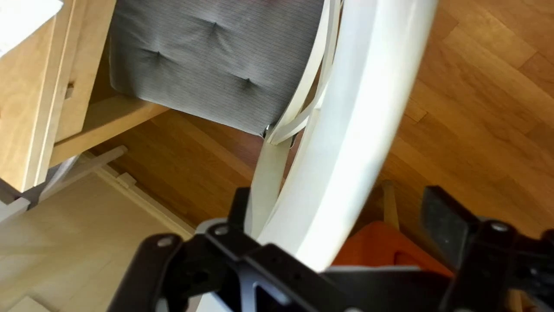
Checking the white chair near x=346, y=130 against the grey seat cushion near x=207, y=65, the farther from the camera turns out to be the grey seat cushion.
The distance from the camera to the point at x=190, y=251 is four inches.
Relative to the camera, the point at x=143, y=195 is deeper than the point at x=4, y=54 by forty-four inches.
